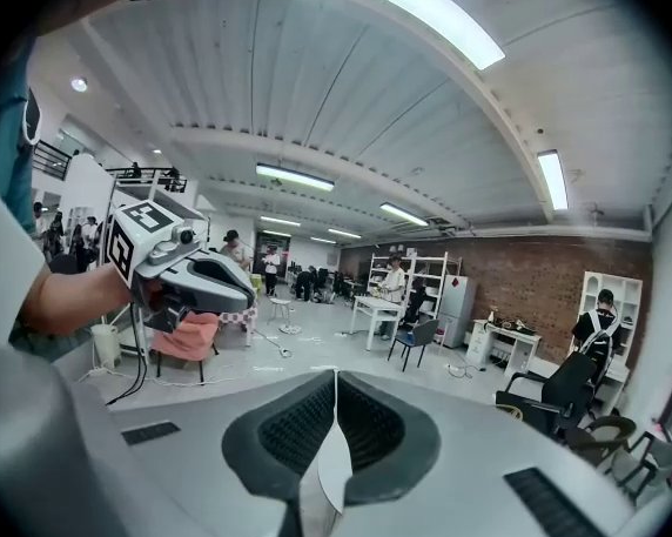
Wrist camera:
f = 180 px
Depth estimate for the point at (255, 156), please. Report lengths in m. Answer: 3.05
So how far away from us is the point at (289, 264) in this picture? Report lengths in m. Answer: 6.98
Which sits closer to the camera, the point at (461, 176) or the point at (308, 261), in this frame? Answer: point at (461, 176)
